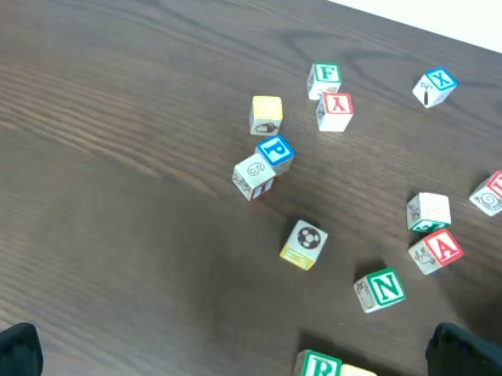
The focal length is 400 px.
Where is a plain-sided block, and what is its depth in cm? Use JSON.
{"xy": [427, 206], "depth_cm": 38.3}
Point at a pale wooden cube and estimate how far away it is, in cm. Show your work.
Position in the image: (254, 172)
Edges: (237, 187), (269, 166)
Span in pixels = √((269 - 237)² + (187 - 166)²) = 38 px
Actual span ≈ 3.8 cm
Depth = focal length · actual span / span in pixels = 400 · 3.8 / 38 = 40.0 cm
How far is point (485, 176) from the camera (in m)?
0.443
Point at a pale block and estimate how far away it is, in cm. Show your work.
Position in the image: (305, 243)
Edges: (294, 263), (314, 227)
Span in pixels = √((314 - 294)² + (263 - 227)²) = 41 px
Actual span ≈ 3.8 cm
Depth = focal length · actual span / span in pixels = 400 · 3.8 / 41 = 37.1 cm
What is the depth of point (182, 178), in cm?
40.6
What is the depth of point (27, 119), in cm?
42.1
